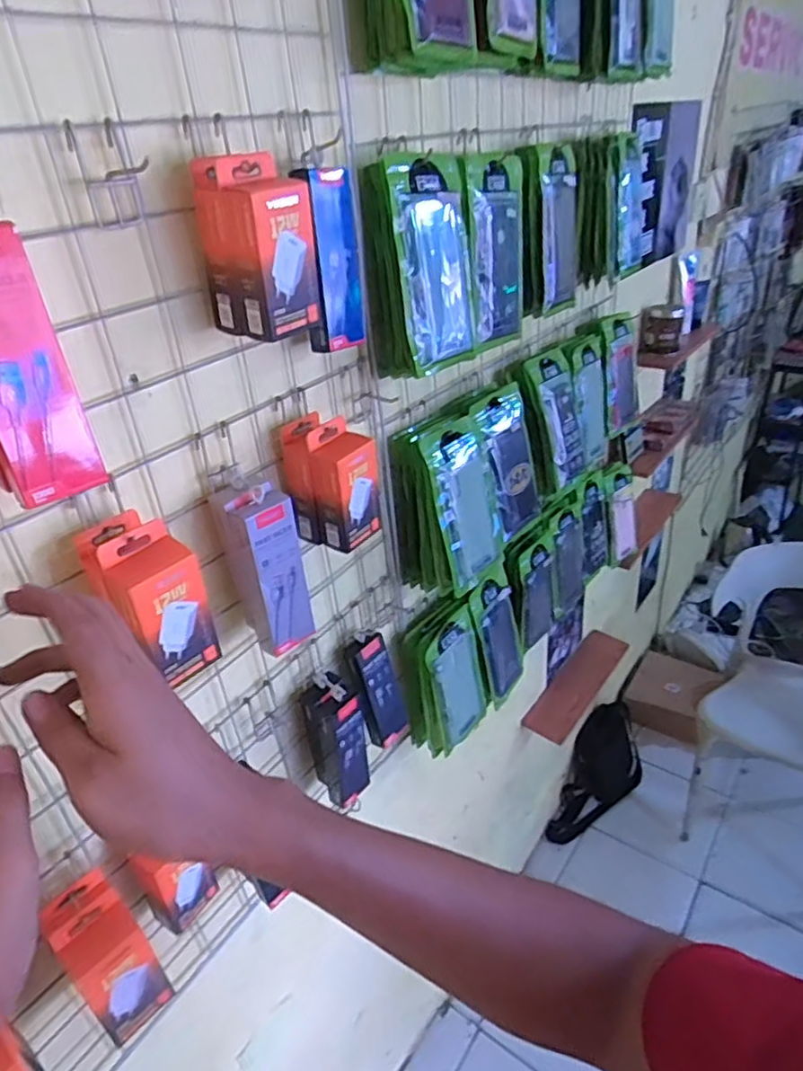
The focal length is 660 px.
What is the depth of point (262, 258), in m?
0.482
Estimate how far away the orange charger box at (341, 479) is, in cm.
65.3
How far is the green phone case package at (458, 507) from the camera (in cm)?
84.4
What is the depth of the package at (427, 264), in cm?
70.4
